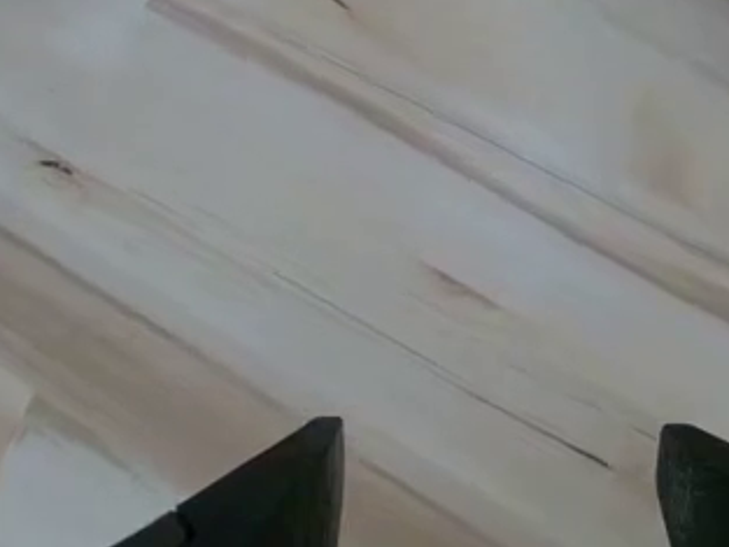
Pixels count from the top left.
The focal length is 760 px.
(1) How much distance lies between pixel <429, 334> and pixel <716, 543>, point to point in millimeters?
Solution: 117
(2) Give me the range from the camera to pixel <455, 203>. Give it in millimeters.
Solution: 197
(3) What is the distance between pixel <455, 203> and pixel <446, 513>, measured point to point in millimeters?
Solution: 80
(4) What is the true 3D distance from pixel <271, 334> to pixel <301, 296> in millimeters?
Solution: 13
(5) am i right that pixel <446, 513> is further from camera than pixel <716, 543>
Solution: Yes.
